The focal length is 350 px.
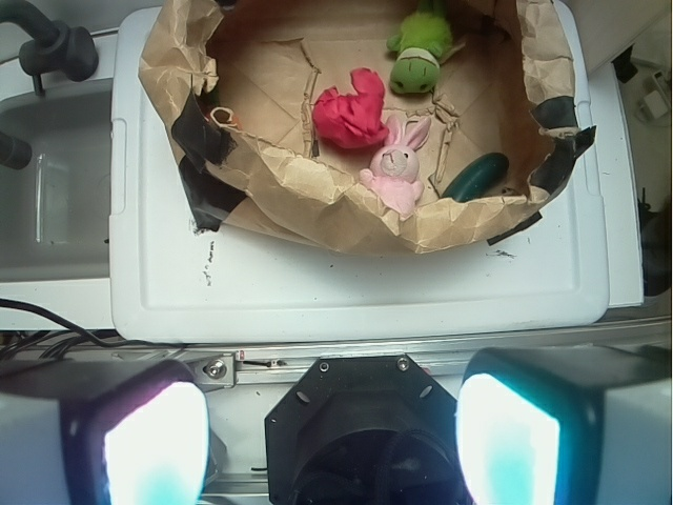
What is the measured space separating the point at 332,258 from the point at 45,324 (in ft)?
0.878

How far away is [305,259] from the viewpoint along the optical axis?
0.287m

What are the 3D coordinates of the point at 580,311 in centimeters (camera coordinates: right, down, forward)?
(22.4, 4.7, 28.4)

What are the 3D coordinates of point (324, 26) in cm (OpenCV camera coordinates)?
(0.4, -19.5, 28.5)

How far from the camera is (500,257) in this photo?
11.32 inches

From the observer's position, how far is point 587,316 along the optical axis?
0.930 ft

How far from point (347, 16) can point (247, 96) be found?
0.109 m

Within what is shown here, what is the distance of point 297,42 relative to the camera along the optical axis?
0.940 feet

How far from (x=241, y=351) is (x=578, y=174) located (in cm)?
33.1

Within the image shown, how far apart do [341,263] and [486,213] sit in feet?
0.410

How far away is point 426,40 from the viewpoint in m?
0.269

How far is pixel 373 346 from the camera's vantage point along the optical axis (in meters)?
0.286

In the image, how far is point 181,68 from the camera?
19.5cm

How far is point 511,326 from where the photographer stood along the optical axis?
28.4cm
